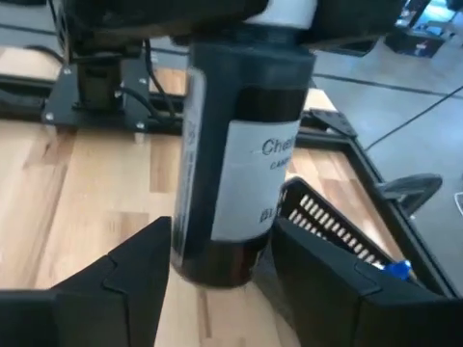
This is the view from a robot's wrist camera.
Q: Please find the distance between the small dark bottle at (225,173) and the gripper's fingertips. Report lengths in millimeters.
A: 34mm
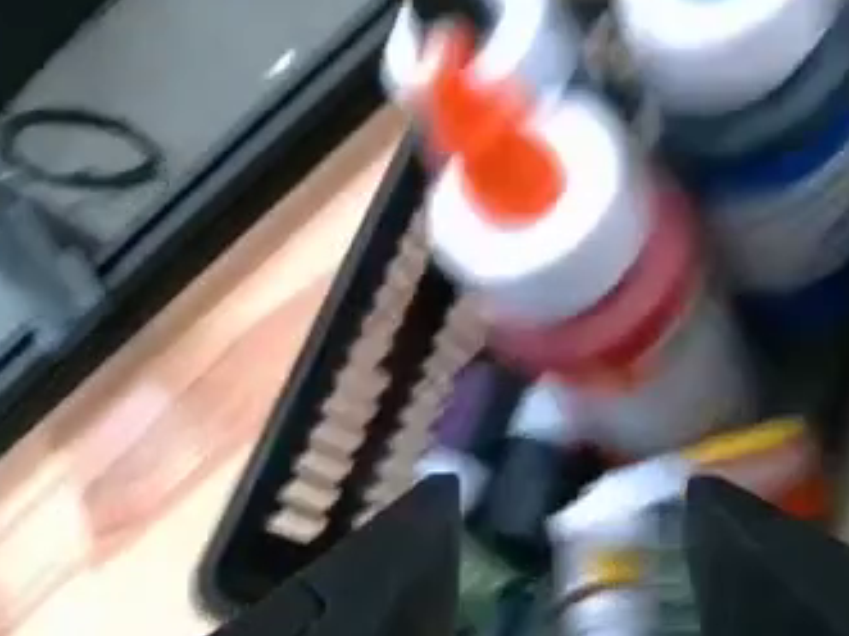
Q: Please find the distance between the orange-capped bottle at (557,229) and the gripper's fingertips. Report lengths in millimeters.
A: 38mm
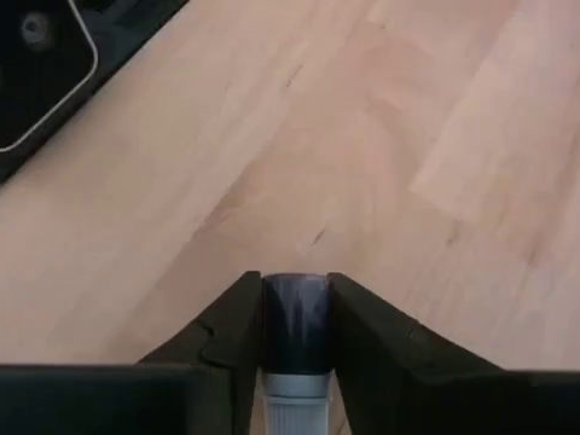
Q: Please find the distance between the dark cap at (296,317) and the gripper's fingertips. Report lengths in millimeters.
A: 20mm
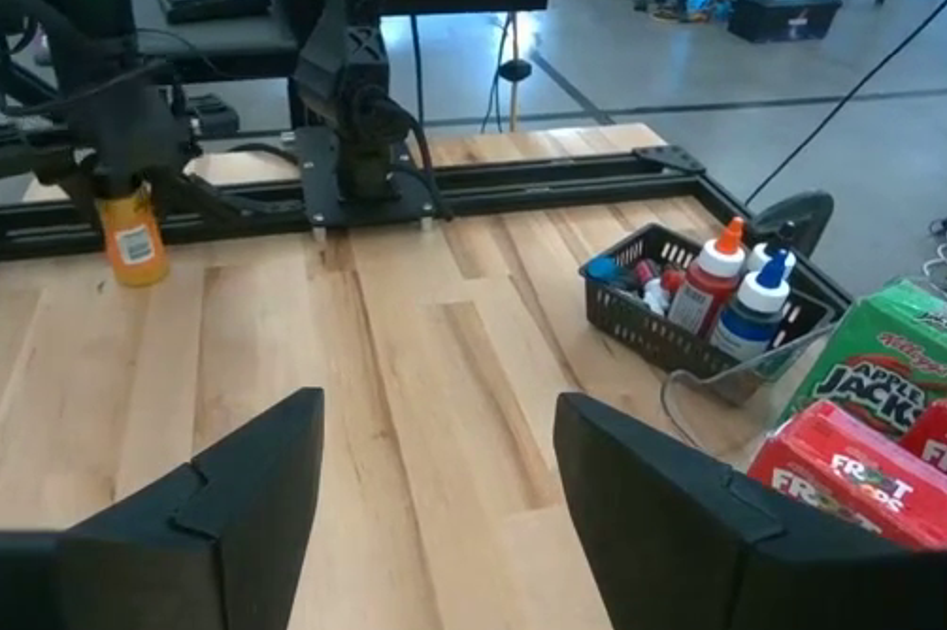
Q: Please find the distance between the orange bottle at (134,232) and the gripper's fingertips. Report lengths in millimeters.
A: 440mm
